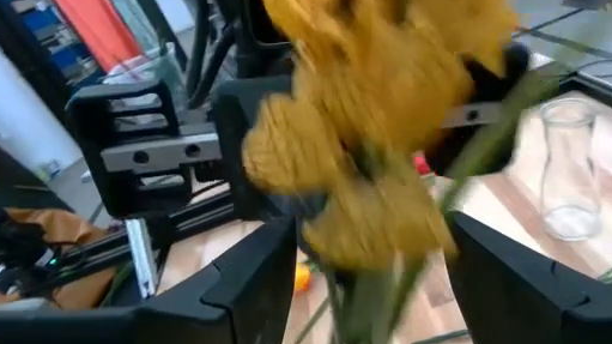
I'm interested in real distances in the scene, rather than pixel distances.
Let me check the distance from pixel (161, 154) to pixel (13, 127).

~463.0 cm

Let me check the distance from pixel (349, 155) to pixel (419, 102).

~2.1 cm

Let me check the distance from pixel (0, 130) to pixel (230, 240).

~420.8 cm

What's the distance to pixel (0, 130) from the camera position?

Depth: 381.1 cm.

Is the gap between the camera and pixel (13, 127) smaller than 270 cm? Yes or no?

No.

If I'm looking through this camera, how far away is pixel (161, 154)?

About 16.4 cm.

